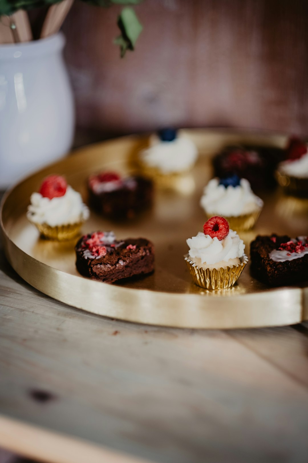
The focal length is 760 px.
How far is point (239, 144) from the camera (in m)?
0.72
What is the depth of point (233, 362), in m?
0.47
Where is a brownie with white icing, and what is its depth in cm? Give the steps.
Pixel: (113, 256)
Opposite edges: (76, 254), (153, 258)
Size in the image = sqrt((153 - 76)**2 + (258 - 254)**2) = 77 px
Actual size ~ 5.5 cm
Depth = focal length * actual size / size in the image = 760 * 5.5 / 77 = 54.3 cm
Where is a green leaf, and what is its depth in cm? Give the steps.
Pixel: (128, 30)
Opposite edges: (122, 57), (130, 8)
Size in the image = sqrt((130 - 122)**2 + (57 - 8)**2) = 50 px
Actual size ~ 3.9 cm
Depth = focal length * actual size / size in the image = 760 * 3.9 / 50 = 59.3 cm
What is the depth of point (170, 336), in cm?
48.8
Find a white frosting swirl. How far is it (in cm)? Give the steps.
Pixel: (58, 209)
Opposite edges: (27, 210), (87, 208)
Size in the image = sqrt((87 - 27)**2 + (210 - 208)**2) = 60 px
Actual size ~ 4.6 cm
Depth = focal length * actual size / size in the image = 760 * 4.6 / 60 = 58.3 cm
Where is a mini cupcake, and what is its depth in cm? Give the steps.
Pixel: (215, 255)
Opposite edges: (214, 288), (218, 217)
Size in the image = sqrt((218 - 214)**2 + (288 - 217)**2) = 71 px
Actual size ~ 4.9 cm
Depth = focal length * actual size / size in the image = 760 * 4.9 / 71 = 52.5 cm
